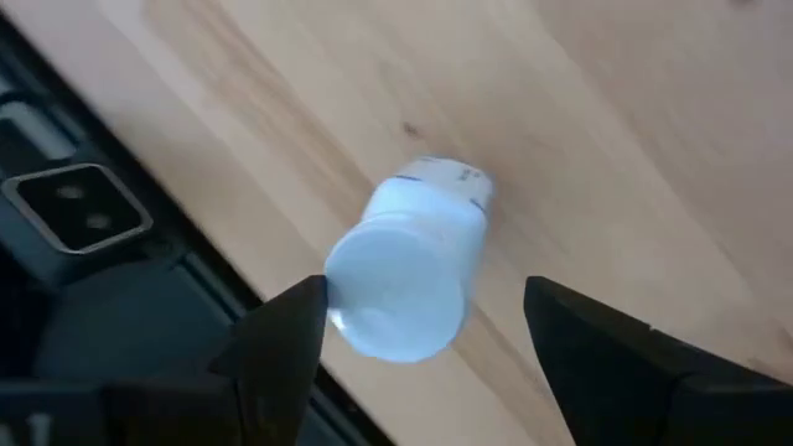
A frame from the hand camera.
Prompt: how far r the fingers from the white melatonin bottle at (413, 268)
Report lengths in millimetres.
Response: 13 millimetres

